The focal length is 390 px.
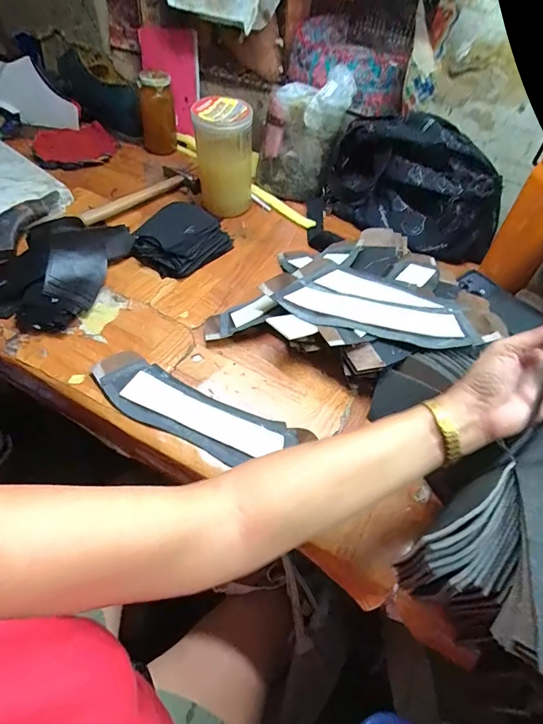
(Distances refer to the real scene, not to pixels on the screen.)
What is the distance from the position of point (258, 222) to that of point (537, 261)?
1.505ft

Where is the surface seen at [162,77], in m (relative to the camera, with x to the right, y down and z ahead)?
(-0.211, -0.552, 0.765)

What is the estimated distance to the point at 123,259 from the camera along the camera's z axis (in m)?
0.632

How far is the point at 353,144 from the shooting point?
0.714 m

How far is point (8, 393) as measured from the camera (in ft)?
3.324

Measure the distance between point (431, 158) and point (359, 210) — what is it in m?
0.140

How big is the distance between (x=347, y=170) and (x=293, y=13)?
306mm

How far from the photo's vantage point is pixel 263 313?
1.819 ft

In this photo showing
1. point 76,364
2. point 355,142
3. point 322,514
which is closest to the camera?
point 322,514

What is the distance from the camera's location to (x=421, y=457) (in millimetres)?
338

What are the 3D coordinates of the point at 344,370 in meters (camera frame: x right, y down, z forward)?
(0.092, 0.010, 0.496)

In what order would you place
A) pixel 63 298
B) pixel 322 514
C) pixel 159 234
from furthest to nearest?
pixel 159 234
pixel 63 298
pixel 322 514

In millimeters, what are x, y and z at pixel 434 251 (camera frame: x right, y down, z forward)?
(288, -196, 697)

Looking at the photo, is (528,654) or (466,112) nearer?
(528,654)

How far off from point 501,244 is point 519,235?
1.25 inches

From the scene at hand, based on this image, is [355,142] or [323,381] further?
[355,142]

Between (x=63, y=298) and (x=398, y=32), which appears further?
(x=398, y=32)

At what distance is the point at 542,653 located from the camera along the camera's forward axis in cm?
23.8

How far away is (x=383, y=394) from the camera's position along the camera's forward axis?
48.8cm

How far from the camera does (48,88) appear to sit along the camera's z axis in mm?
882

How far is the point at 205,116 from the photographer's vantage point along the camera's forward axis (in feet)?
2.033

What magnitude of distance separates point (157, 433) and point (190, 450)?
0.138 feet

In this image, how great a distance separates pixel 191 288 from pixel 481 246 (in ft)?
1.651
